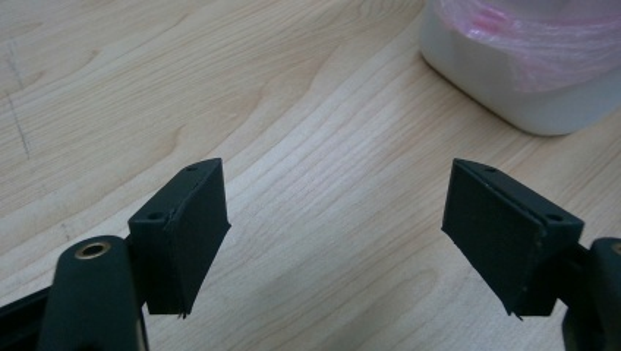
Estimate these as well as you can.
nearer of the point at (x=539, y=13) and the point at (x=434, y=123) = point at (x=539, y=13)
the point at (x=312, y=104) / the point at (x=482, y=66) distance (cm) = 8.9
depth to the point at (x=18, y=70) (cm) = 19.6
the point at (x=526, y=239) observed depth (cm) = 6.8
the point at (x=262, y=141) camera depth (cm) = 16.3
distance from camera to the point at (x=312, y=104) (cm) = 17.6
the point at (x=18, y=70) ↔ the point at (x=526, y=239) distance (cm) = 27.3
